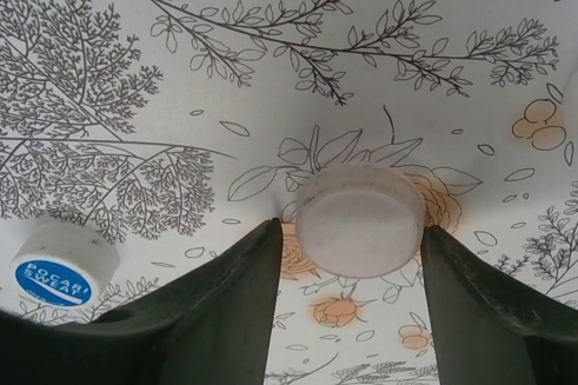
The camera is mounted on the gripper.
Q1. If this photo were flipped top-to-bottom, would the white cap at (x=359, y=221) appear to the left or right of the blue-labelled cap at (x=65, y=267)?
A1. right

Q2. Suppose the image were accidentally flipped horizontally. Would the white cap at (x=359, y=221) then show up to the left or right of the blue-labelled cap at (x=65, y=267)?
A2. left

